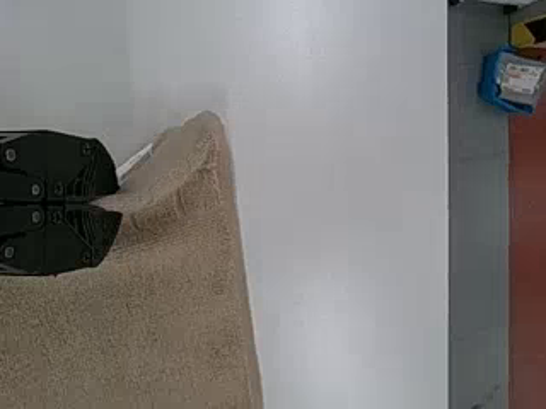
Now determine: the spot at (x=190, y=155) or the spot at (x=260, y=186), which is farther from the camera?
The spot at (x=260, y=186)
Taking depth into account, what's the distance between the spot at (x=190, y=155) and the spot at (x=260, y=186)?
6.1cm
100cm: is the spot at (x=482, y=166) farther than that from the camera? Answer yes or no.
Yes
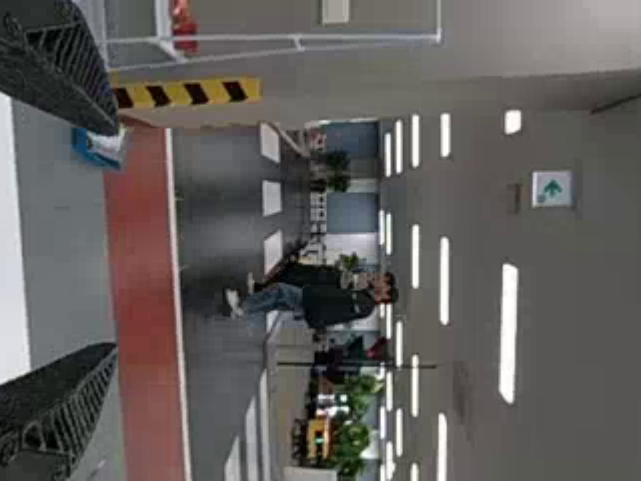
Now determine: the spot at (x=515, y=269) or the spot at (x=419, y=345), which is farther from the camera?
The spot at (x=419, y=345)
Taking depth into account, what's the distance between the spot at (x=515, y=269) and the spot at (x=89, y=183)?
350.0cm
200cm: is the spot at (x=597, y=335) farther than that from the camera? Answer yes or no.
Yes
